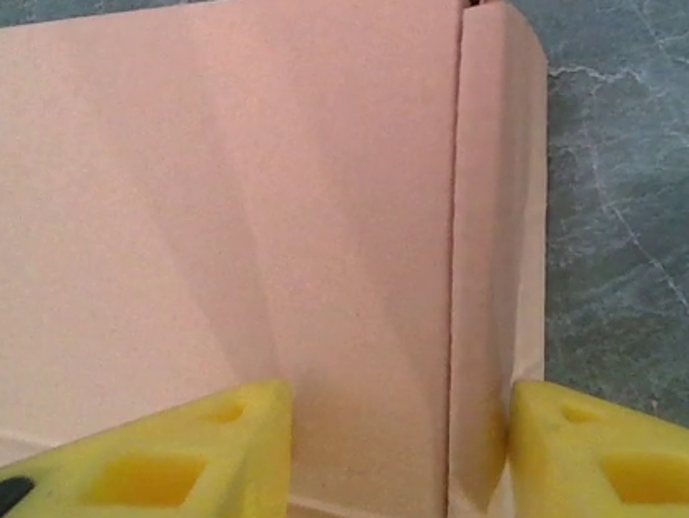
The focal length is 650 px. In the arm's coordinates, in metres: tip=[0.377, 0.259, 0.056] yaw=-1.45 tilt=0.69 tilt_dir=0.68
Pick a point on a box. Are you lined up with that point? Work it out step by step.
Box: pixel (135, 212)
Where the gripper would land if lowered straight down: (405, 409)
Gap right in the image ≈ -0.048 m
Gap up in the image ≈ 0.029 m
Image right, in the arm's axes = (cos(yaw), sin(yaw)) = (cos(-1.45), sin(-1.45)) = (0.121, -0.993)
Image up, in the arm's axes = (-sin(yaw), cos(yaw)) = (0.993, 0.121)
Move = gap right · image right + gap up · image up = -0.048 · (0.121, -0.993) + 0.029 · (0.993, 0.121) = (0.023, 0.051) m
Target = tip + move = (0.377, 0.259) + (0.023, 0.051) = (0.400, 0.310) m
Length of the move = √(0.023² + 0.051²) = 0.056 m
Lined up (within 0.02 m)? 0.056 ≥ 0.02, so no
